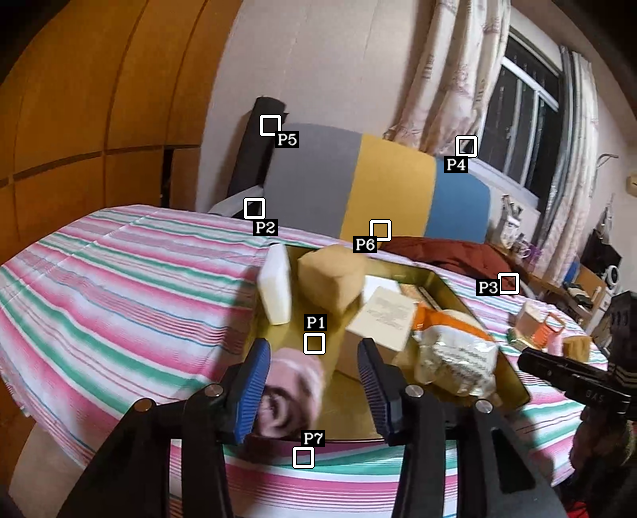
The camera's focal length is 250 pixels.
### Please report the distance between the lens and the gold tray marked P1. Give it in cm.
Approximately 25.2 centimeters.

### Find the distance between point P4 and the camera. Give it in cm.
Its depth is about 118.8 centimeters.

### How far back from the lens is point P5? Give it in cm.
Approximately 101.4 centimeters.

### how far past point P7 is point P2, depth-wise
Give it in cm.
Point P2 is 95.4 centimeters farther back.

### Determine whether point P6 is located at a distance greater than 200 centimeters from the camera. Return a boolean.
False

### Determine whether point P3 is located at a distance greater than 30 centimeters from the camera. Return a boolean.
True

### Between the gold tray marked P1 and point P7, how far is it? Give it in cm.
approx 13.5 centimeters

